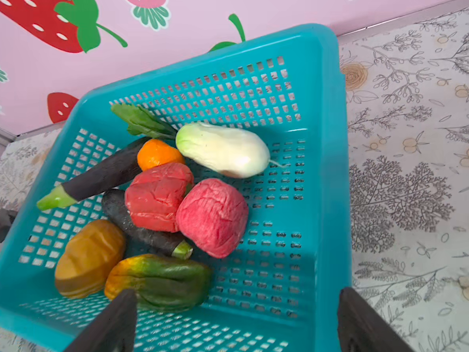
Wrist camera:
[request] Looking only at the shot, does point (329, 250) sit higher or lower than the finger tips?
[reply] higher
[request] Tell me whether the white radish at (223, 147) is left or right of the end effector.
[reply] left
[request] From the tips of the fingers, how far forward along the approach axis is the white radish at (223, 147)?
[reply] 19.9 cm
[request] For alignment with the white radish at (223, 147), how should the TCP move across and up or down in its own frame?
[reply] left: 1.2 cm; down: 3.8 cm
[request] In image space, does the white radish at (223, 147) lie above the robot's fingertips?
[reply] yes
